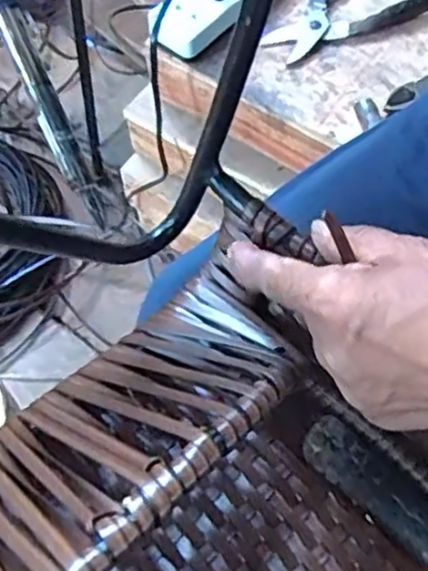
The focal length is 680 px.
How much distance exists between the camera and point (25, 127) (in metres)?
0.93

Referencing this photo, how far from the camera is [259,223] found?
349 millimetres

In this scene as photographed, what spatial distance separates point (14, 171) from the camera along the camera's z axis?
2.825 feet

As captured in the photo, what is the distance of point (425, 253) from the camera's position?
28.6cm

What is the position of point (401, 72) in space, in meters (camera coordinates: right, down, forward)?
(0.152, -0.173, 0.530)

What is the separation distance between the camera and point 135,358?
37.2 cm

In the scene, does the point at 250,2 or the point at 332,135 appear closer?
the point at 250,2

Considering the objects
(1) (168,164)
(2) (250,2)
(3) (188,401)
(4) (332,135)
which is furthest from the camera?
(1) (168,164)

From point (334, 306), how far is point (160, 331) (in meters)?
0.14

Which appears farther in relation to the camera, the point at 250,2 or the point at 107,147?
the point at 107,147

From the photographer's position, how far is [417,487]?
1.188 ft

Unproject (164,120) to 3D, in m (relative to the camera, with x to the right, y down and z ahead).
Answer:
(-0.044, -0.144, 0.584)

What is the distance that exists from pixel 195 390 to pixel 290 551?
96 millimetres

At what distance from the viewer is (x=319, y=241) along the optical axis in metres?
0.32

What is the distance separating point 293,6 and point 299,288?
36.1 centimetres

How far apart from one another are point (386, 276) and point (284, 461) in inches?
5.41

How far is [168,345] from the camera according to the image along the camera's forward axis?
0.38 metres

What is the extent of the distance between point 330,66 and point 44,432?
0.36 m

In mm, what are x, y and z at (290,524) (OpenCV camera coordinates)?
(38, 118, 360)

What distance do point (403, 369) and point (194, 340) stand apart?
13.1 centimetres

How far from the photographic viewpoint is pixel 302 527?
0.36 metres

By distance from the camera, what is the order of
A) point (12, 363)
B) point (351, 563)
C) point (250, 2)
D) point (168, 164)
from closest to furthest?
point (250, 2), point (351, 563), point (168, 164), point (12, 363)

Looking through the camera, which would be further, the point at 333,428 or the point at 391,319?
the point at 333,428
